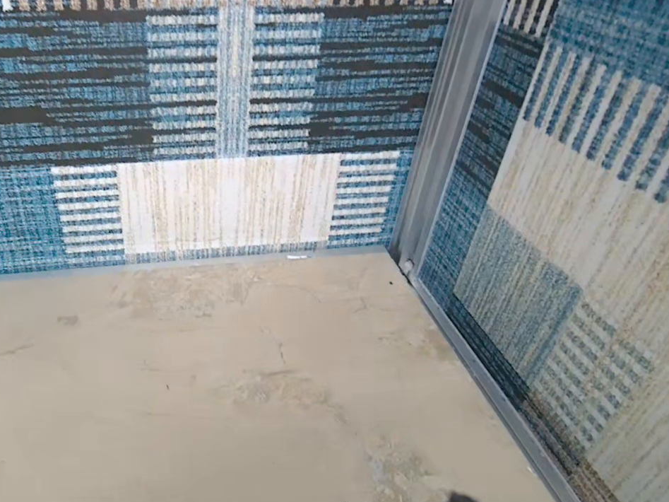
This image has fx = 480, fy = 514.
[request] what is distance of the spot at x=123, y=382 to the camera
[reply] 0.389 meters
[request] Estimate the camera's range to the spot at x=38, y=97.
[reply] 0.414 meters
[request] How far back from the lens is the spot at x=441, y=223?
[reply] 0.615 meters
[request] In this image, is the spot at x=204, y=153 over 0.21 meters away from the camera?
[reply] yes
